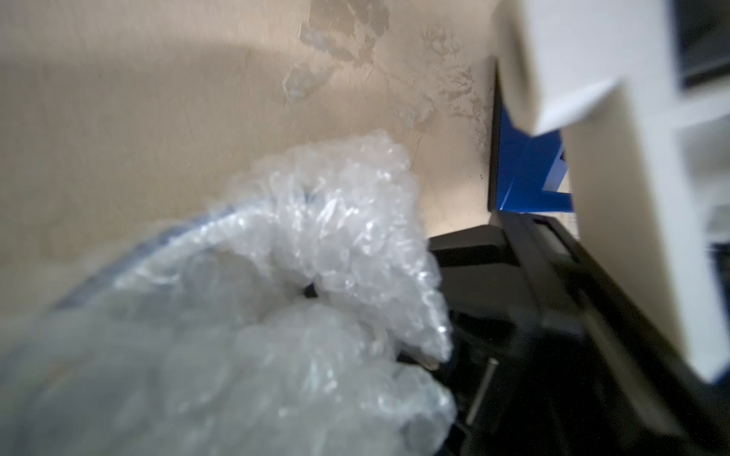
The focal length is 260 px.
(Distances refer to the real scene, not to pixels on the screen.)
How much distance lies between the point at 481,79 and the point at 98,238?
0.251 meters

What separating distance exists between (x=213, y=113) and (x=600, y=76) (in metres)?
0.110

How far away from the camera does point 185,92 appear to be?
0.088 m

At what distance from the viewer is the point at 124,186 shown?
80 mm

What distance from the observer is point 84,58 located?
0.238 feet

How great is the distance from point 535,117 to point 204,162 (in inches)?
3.99

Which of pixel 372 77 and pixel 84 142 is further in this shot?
pixel 372 77

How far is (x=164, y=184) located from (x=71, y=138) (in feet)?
0.078

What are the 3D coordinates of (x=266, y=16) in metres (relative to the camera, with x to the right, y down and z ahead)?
(-0.036, -0.077, 0.102)

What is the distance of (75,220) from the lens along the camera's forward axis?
7.4cm

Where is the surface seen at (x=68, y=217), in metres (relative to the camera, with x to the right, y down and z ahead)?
(-0.083, -0.001, 0.073)

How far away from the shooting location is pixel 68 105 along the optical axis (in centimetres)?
7.1

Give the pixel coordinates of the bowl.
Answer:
[165,241]

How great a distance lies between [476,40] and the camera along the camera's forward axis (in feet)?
0.649

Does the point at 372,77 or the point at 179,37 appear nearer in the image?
the point at 179,37

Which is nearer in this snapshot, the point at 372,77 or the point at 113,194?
the point at 113,194

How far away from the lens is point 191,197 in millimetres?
90

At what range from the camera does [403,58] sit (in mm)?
151
